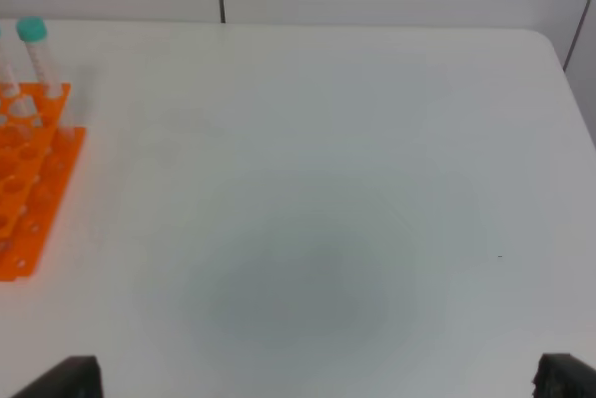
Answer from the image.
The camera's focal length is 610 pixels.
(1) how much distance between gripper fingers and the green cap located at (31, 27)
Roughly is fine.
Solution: 17 inches
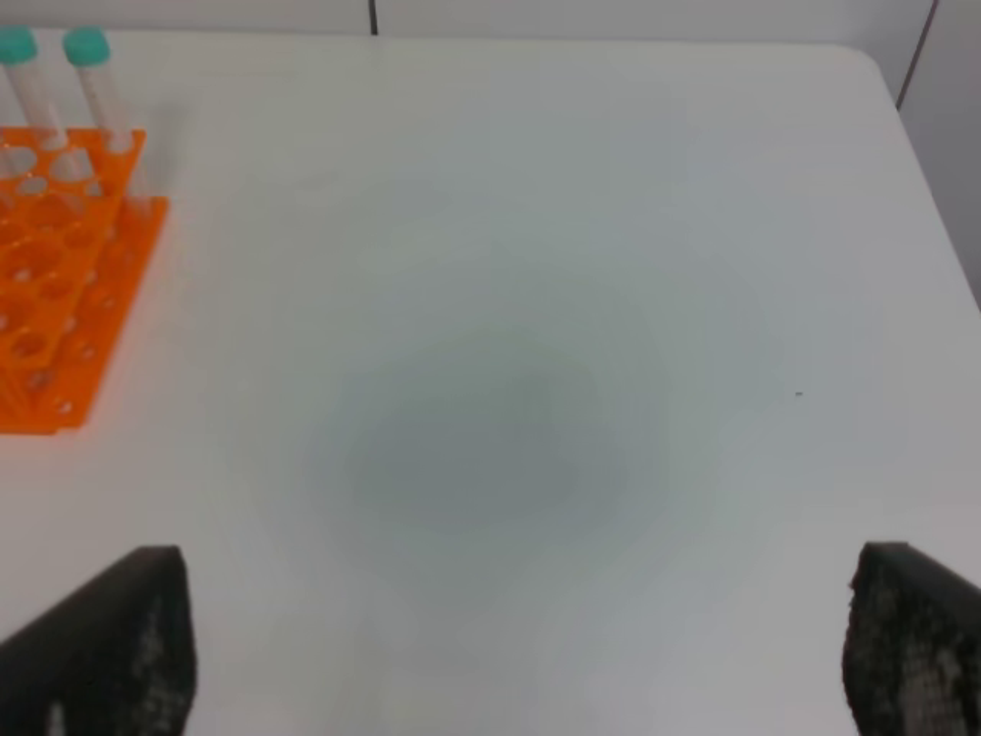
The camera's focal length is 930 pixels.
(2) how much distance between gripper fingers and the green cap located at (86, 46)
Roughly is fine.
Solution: 17 inches
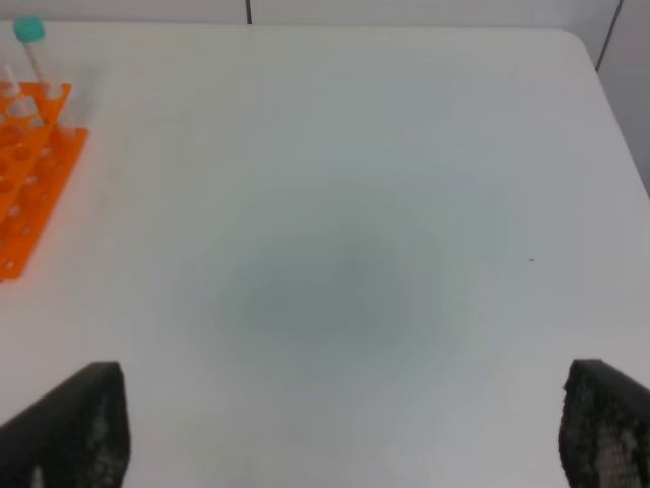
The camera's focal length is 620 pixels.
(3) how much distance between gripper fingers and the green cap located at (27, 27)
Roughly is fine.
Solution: 17 inches
